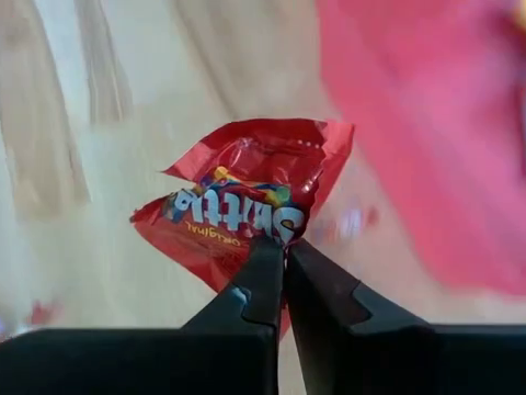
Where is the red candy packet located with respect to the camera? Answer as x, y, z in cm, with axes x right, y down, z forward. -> (0.2, -0.9, 10.9)
